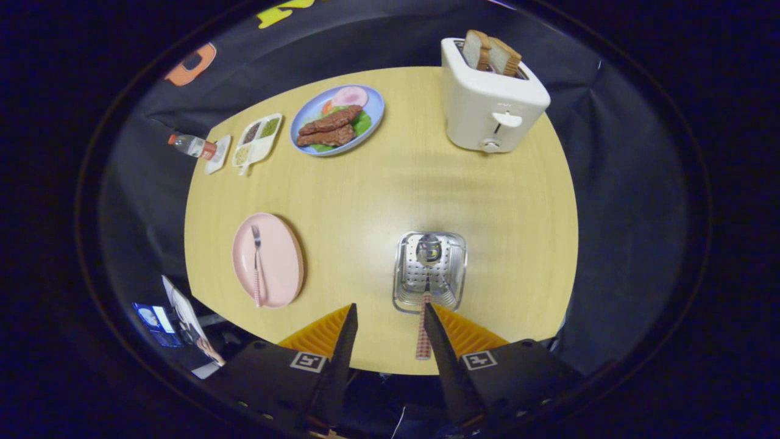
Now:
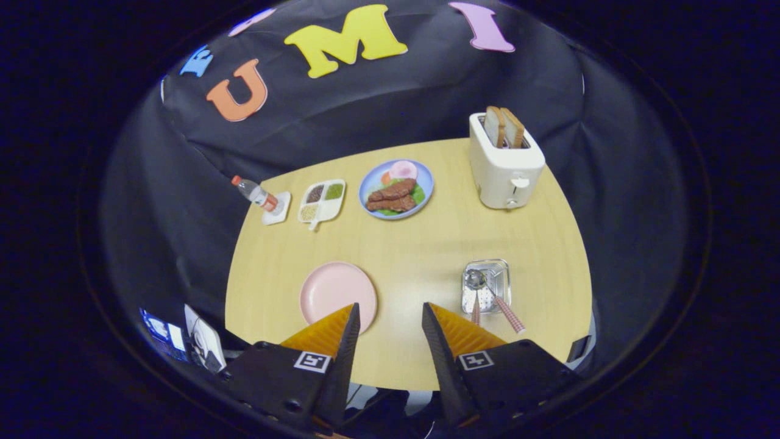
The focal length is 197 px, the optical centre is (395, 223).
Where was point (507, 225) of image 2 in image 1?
[481, 173]
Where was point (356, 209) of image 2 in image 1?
[287, 146]
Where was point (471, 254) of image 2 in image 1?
[424, 203]
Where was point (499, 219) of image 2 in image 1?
[471, 163]
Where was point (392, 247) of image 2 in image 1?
[323, 191]
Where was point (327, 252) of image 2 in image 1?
[257, 200]
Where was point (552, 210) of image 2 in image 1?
[541, 164]
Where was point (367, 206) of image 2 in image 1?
[297, 141]
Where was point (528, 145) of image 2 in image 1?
[524, 77]
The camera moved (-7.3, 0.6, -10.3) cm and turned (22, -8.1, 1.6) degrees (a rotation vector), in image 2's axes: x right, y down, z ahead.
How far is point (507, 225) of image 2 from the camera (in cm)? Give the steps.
Match in image 1: (481, 173)
Lens distortion: too large to triangulate
Depth: about 39.9 cm
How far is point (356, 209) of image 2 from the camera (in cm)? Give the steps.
Match in image 1: (287, 146)
Lens distortion: too large to triangulate
Depth: about 53.1 cm
